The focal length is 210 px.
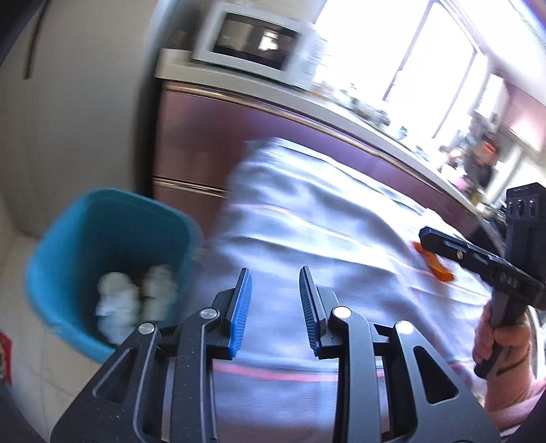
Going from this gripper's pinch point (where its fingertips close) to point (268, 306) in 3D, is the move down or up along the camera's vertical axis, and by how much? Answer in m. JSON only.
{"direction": "down", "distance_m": 0.025}

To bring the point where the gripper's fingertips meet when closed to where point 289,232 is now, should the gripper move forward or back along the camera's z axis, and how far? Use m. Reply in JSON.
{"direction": "forward", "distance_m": 0.069}

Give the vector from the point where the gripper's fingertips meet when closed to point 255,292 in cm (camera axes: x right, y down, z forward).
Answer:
(-1.4, 1.6, 1.1)

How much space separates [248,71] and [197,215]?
21.62 inches

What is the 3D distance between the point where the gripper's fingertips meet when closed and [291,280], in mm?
35

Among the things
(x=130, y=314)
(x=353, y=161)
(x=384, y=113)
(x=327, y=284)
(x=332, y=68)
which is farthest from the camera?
(x=384, y=113)

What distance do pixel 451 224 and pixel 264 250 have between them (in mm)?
1556

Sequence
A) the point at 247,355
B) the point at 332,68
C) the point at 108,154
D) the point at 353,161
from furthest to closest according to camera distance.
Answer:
the point at 332,68 → the point at 353,161 → the point at 108,154 → the point at 247,355

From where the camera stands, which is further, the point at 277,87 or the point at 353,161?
the point at 353,161

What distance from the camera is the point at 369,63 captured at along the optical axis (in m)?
0.933

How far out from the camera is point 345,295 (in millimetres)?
168

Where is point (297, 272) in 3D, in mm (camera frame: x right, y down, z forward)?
(18, 43, 168)

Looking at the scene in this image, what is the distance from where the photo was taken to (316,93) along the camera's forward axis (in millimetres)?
765

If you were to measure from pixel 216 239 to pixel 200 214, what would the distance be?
58.7 cm

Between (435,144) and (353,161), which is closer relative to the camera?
(353,161)

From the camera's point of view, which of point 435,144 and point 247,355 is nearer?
point 247,355

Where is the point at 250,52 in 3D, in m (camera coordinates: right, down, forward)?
(-0.083, -0.560, 0.534)

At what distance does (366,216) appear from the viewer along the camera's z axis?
276 mm

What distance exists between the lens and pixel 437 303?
0.215 metres

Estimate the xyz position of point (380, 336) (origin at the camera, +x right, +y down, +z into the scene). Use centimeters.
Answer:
(4.0, 4.4, 6.4)

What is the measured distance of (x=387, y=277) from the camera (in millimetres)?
198

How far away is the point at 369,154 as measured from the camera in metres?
0.652

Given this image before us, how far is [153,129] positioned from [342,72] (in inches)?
42.26

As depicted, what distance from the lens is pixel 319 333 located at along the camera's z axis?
0.223ft

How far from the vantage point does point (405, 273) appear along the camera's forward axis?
0.235 meters

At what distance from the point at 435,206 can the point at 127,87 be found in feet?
4.559

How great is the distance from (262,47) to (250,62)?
2.74 inches
